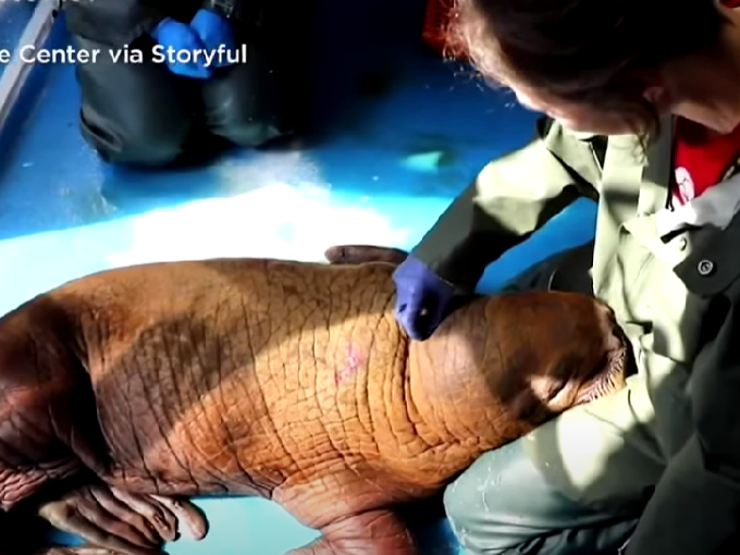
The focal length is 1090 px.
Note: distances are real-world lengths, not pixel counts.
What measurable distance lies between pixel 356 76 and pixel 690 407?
1.51 metres

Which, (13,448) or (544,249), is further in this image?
(544,249)

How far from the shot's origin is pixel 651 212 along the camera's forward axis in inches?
54.3

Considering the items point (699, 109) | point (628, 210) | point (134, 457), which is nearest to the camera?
point (699, 109)

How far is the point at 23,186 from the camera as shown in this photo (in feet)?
8.06

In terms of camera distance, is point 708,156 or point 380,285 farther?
point 380,285

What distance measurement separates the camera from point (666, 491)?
1.33m

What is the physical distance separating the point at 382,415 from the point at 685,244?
65 cm

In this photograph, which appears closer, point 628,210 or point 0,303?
point 628,210

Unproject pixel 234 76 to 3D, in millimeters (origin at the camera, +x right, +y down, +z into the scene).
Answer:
(-303, -449, 2435)

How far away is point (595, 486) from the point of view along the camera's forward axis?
1.60 m

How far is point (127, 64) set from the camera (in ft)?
7.89

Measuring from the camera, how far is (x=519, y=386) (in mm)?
1616

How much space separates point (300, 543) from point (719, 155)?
101 cm

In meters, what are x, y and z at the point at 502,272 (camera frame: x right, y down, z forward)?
(0.27, -0.01, 2.21)

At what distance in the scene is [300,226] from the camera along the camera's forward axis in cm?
231

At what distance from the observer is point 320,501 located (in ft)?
5.90

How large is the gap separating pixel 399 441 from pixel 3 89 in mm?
1461

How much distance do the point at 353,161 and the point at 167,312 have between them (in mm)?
831

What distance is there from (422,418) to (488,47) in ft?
2.63

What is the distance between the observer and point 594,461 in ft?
5.20

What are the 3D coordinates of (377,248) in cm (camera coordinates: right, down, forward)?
(1, -6, 217)

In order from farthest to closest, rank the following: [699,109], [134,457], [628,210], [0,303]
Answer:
[0,303] > [134,457] > [628,210] > [699,109]
